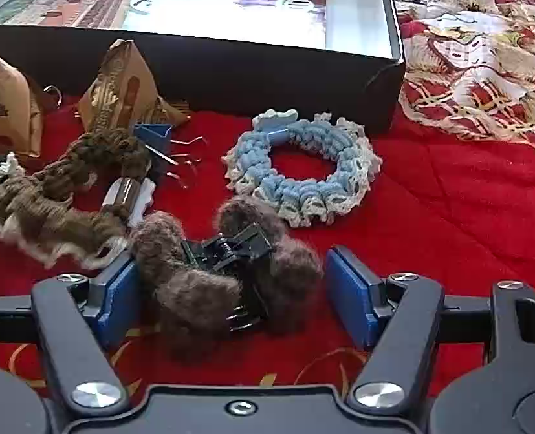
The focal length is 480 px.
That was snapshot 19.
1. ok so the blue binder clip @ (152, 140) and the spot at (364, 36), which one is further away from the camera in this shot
spot at (364, 36)
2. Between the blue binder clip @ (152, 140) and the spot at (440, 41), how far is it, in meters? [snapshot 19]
0.232
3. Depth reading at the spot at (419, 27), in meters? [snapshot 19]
0.333
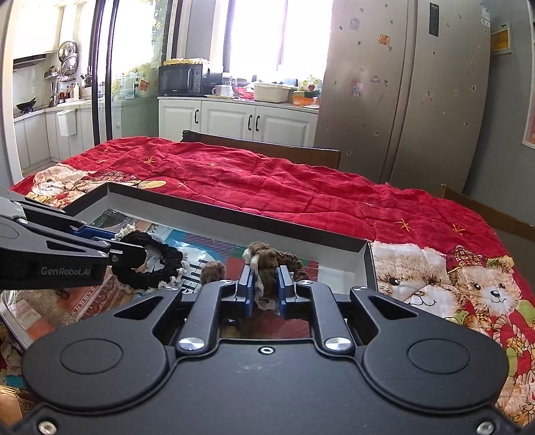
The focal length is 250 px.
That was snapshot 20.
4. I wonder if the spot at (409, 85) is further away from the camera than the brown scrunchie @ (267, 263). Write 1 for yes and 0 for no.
1
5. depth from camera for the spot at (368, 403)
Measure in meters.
0.035
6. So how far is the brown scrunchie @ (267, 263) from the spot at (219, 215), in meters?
0.129
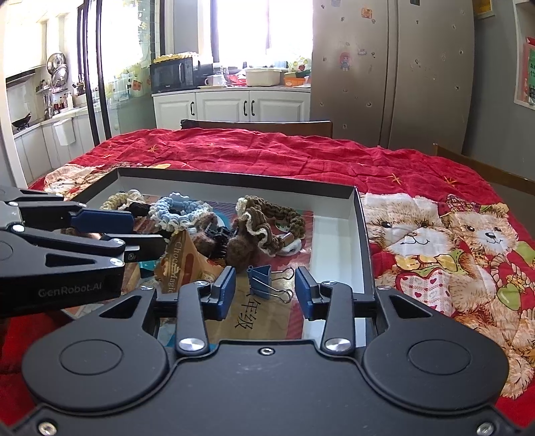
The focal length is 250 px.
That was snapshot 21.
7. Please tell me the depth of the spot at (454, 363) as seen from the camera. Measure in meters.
0.038
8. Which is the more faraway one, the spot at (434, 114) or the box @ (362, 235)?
spot at (434, 114)
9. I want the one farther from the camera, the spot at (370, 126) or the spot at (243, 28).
spot at (243, 28)
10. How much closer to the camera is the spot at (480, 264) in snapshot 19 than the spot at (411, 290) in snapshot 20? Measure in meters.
0.036
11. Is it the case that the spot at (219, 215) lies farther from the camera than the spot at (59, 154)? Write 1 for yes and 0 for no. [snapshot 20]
0
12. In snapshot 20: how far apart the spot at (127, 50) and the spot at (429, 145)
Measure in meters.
2.230
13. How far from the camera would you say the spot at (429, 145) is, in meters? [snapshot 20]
1.052
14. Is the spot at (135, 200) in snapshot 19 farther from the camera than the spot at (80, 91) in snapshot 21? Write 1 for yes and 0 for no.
0
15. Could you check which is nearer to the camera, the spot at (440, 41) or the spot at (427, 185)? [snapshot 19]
spot at (427, 185)
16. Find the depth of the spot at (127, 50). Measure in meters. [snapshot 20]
1.479
